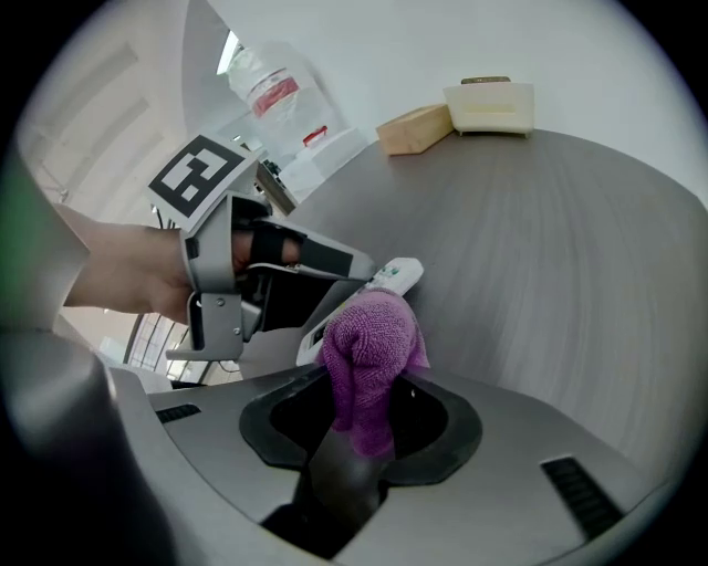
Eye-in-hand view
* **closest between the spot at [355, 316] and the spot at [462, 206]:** The spot at [355, 316]
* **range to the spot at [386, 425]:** 86 mm
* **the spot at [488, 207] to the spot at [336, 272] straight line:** 196 mm
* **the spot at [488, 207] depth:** 162 mm
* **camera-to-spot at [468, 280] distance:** 132 mm
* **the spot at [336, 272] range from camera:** 121 mm
